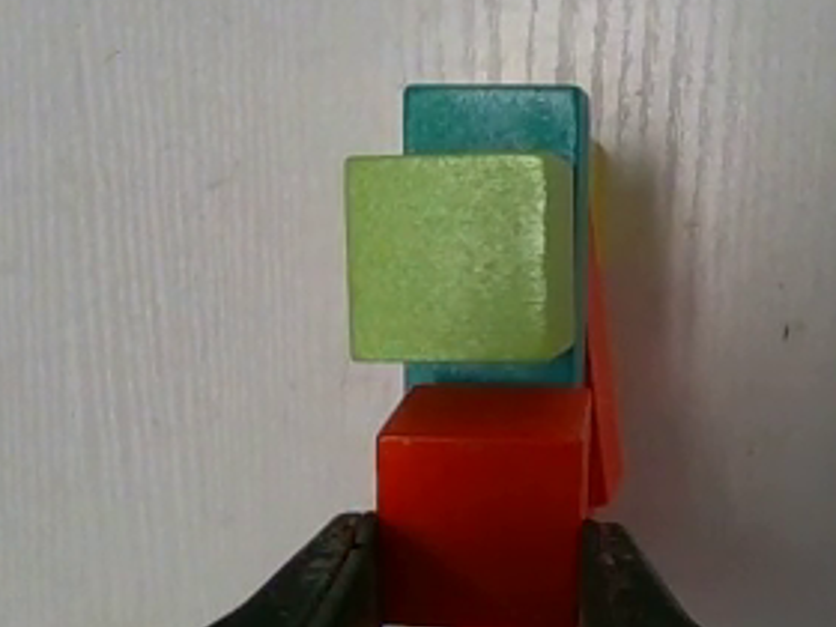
If someone viewed this photo upside down, would the lime green cube seen at (464, 234) look lower than the red block seen at (476, 464) to them?
(A) no
(B) yes
B
A scan reads the image's pixels row by row starting from the top. Which does it reach first, the lime green cube seen at (464, 234) or the red block seen at (476, 464)?
(A) the lime green cube
(B) the red block
A
